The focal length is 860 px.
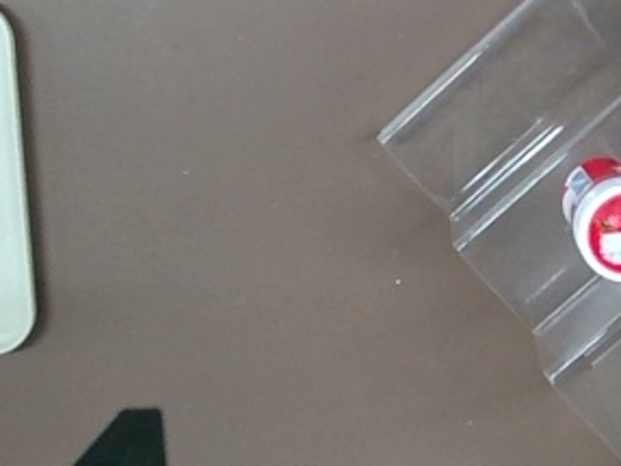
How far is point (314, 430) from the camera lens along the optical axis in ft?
2.241

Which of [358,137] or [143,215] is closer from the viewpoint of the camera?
[358,137]

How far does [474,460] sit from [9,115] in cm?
42.2

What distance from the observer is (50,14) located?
63.4 centimetres

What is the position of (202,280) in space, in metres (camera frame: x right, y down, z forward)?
(-0.077, 0.034, 0.668)

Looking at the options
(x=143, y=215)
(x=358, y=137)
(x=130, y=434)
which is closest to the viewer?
(x=130, y=434)

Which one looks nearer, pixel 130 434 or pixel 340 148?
pixel 130 434

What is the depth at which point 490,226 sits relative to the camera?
1.957 ft

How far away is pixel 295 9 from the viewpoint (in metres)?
0.599

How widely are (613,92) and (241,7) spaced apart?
0.879ft

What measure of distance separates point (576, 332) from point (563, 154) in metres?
0.122

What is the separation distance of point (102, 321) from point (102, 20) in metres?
0.222

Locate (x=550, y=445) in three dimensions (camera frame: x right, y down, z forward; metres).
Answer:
(0.180, 0.160, 0.652)

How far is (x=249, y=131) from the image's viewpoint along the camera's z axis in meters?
0.630

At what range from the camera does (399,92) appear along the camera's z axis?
1.973 feet

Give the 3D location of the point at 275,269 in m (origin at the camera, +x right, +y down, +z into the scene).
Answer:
(-0.024, 0.026, 0.654)

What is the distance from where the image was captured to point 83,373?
2.315 ft

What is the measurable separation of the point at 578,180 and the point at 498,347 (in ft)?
0.728

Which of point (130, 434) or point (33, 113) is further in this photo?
point (33, 113)

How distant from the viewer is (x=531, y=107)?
0.583 m

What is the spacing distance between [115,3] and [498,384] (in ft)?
1.281

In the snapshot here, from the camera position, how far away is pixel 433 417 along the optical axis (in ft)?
2.174

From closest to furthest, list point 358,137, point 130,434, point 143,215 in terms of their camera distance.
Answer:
point 130,434
point 358,137
point 143,215
